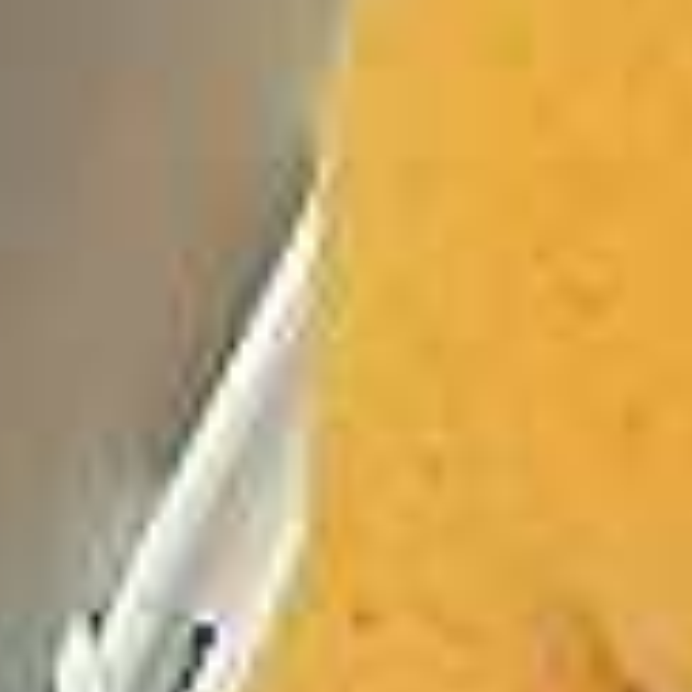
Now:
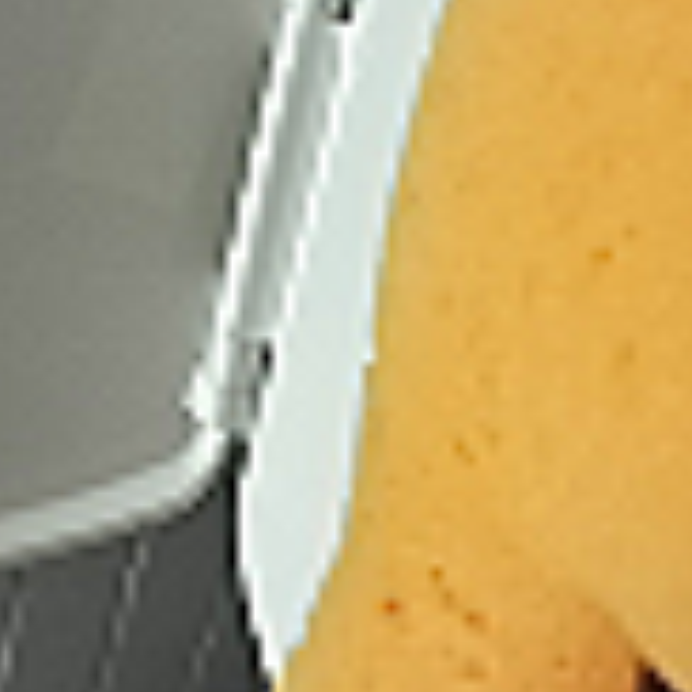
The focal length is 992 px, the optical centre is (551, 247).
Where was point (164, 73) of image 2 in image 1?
[136, 174]
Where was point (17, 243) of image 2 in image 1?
out of view
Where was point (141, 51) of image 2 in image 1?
[105, 131]
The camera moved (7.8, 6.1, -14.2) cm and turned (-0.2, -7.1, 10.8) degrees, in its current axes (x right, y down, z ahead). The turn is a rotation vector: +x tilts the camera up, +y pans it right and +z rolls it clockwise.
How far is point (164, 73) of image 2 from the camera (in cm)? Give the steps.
In image 1: (136, 174)
Lens distortion: small
Without the rotation = (136, 174) rotated by (0.2, 7.1, -10.8) degrees = (267, 238)
Shift in y = 238 - 73 = 165 px
Pixels from centre = 238 - 247 = -9 px
Depth = (focal length * move down - pixels from centre * move ahead) / shift = (992 * 6.1 - (-9) * (-14.2)) / 165 = (6051.2 - 127.8) / 165 = 5923.4 / 165 = 35.9 cm
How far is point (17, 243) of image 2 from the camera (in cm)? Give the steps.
In image 1: out of view, so can't triangulate
Estimated depth ~ 35.6 cm
